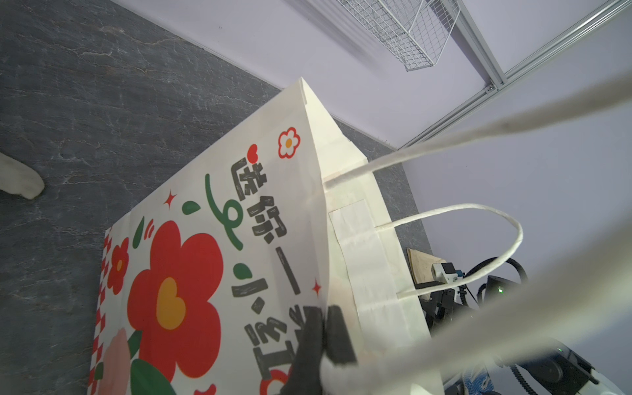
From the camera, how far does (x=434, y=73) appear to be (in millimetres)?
695

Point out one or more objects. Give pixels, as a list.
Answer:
- paper (341, 290)

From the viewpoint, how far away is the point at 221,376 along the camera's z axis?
0.115 m

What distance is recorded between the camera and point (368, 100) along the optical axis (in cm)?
73.5

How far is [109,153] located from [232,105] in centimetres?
23.6

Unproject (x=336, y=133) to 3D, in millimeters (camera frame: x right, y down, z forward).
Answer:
(11, -36, 143)

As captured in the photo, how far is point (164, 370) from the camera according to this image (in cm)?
14.1

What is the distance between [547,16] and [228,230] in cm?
93.0

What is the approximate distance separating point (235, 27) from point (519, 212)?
0.909m

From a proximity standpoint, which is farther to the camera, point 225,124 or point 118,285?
point 225,124

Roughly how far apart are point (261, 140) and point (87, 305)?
0.274 meters

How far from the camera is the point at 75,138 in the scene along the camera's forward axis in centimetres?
28.6

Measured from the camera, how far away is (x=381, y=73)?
660 mm

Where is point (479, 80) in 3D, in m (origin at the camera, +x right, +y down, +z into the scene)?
(0.537, -0.360, 0.747)

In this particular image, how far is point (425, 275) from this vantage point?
0.670 metres

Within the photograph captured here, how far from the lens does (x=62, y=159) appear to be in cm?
27.0

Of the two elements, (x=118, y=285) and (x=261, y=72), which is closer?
(x=118, y=285)

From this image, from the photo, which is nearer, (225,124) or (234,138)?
(234,138)
